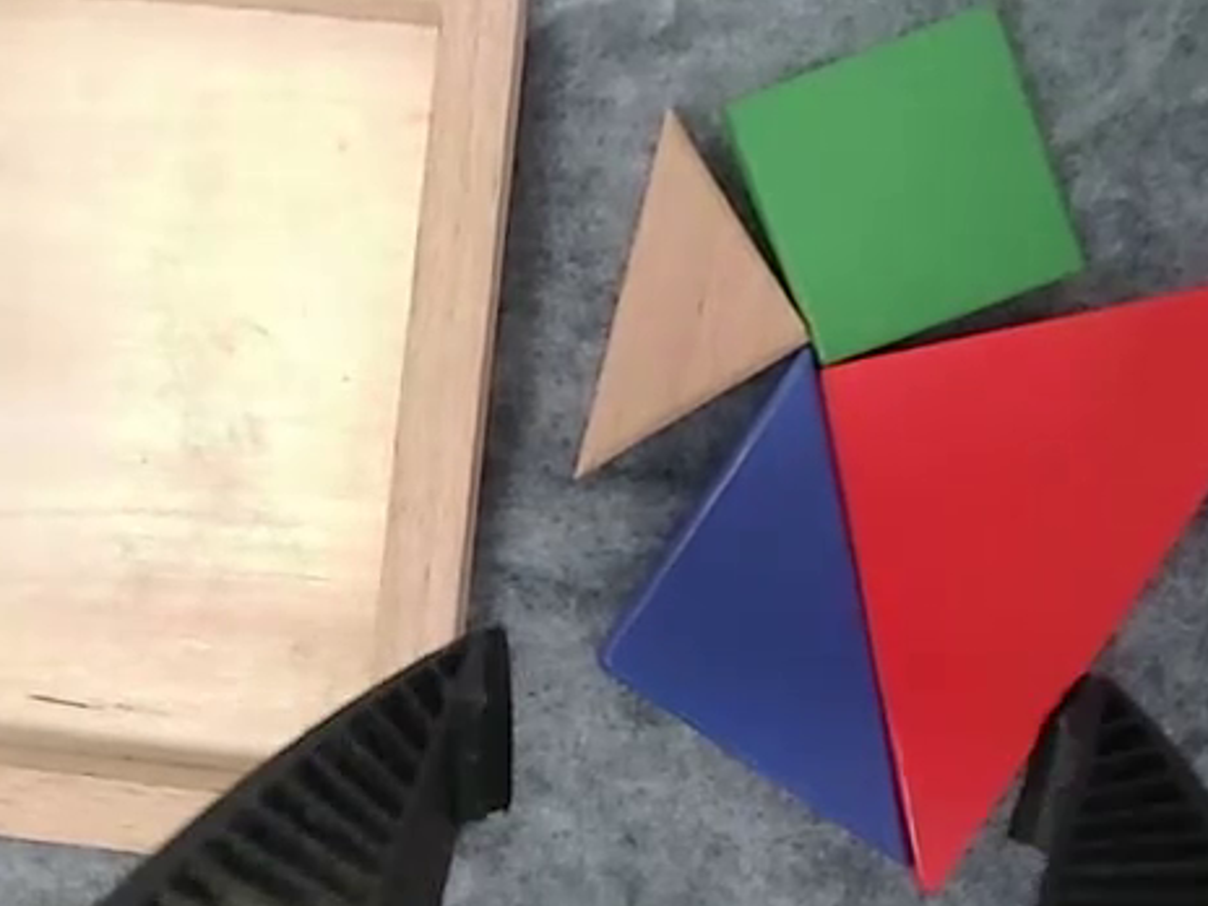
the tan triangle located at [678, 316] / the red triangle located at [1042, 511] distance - 2 inches.
